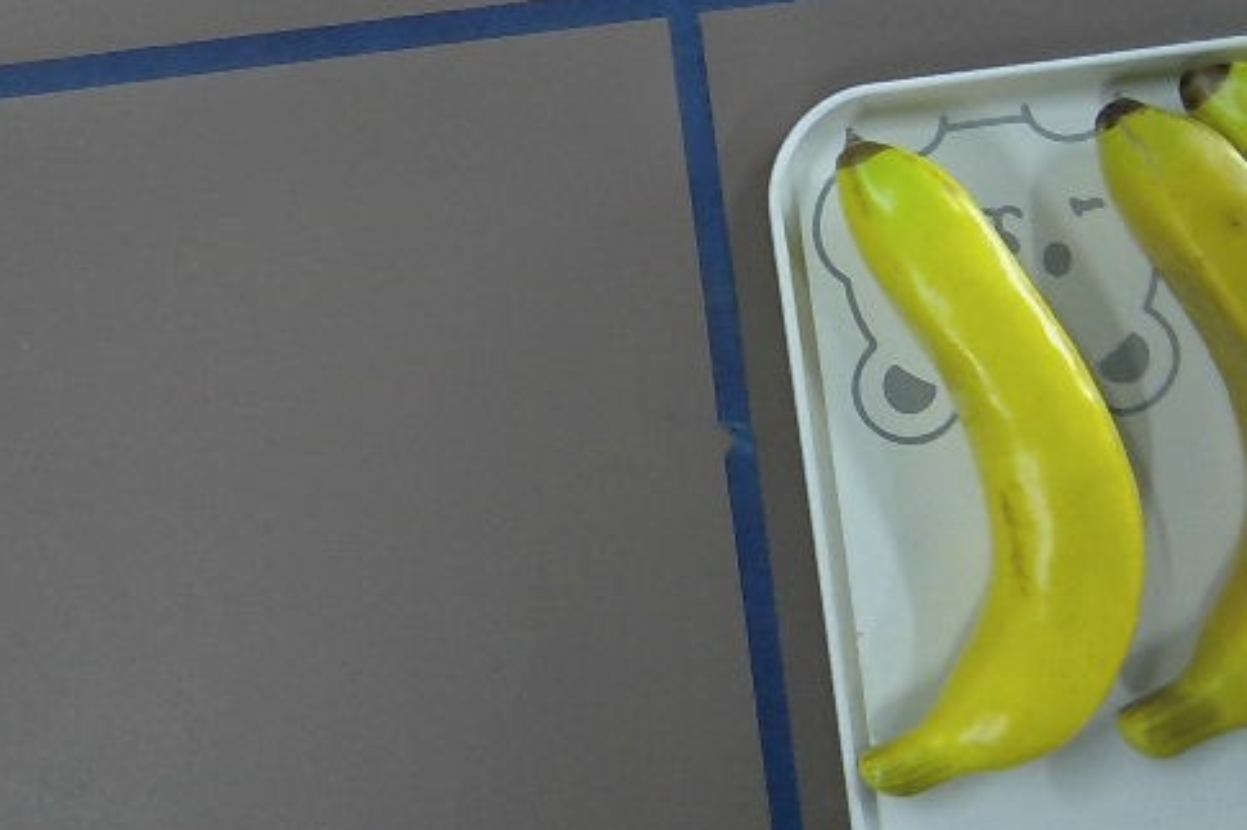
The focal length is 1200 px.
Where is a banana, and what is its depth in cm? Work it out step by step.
Position in the image: (1047, 651)
Edge pixels: (986, 220), (1005, 767)
Size in pixels = sqrt((1005 - 986)**2 + (767 - 220)**2) = 547 px
Actual size ~ 15.9 cm
Depth = focal length * actual size / size in pixels = 1200 * 15.9 / 547 = 34.9 cm
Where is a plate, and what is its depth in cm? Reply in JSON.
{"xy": [898, 515], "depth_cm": 36.9}
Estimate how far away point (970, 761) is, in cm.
34.9
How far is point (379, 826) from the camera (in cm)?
36.8
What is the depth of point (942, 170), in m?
0.367
